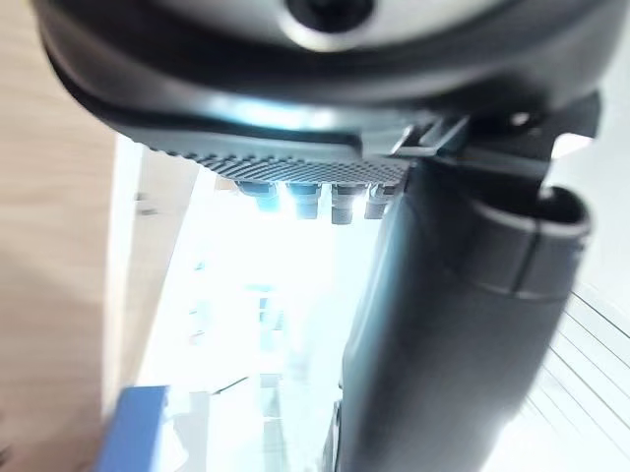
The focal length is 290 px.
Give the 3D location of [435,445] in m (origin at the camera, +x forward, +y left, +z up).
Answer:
(0.061, -0.022, -0.041)

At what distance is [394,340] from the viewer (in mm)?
55

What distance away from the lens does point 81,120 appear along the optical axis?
0.18 metres

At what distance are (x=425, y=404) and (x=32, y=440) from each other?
38.2 cm

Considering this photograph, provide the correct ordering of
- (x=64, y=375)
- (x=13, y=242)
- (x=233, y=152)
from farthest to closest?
(x=64, y=375) > (x=13, y=242) > (x=233, y=152)

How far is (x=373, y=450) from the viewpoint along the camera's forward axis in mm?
67

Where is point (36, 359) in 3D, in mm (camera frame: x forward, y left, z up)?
(228, 230, -86)

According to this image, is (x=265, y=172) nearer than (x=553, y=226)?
No

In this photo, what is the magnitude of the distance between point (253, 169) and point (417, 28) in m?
0.05

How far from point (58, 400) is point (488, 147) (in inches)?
14.07

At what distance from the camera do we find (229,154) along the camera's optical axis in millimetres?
61

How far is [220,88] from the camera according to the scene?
4.1 centimetres

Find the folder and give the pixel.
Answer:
[139, 424]

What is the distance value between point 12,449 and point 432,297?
41.8 centimetres

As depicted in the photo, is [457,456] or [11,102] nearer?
[457,456]

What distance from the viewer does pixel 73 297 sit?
0.711 ft

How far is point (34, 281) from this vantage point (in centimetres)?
20.6

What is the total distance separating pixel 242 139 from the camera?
0.168 ft
